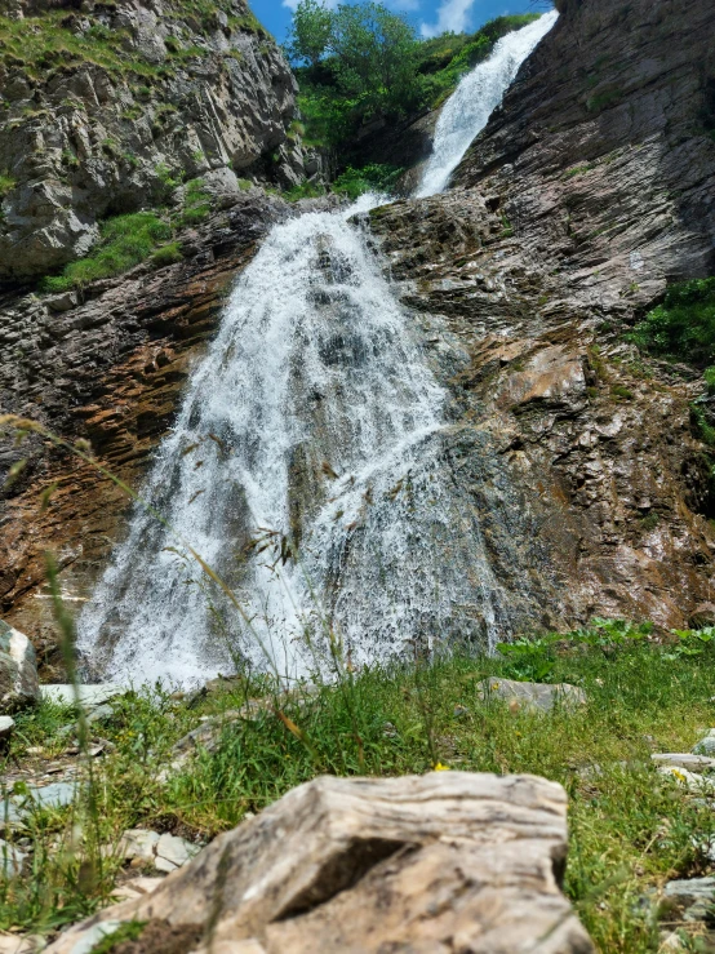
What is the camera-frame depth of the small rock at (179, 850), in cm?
218.0
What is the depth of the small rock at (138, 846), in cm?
219.1
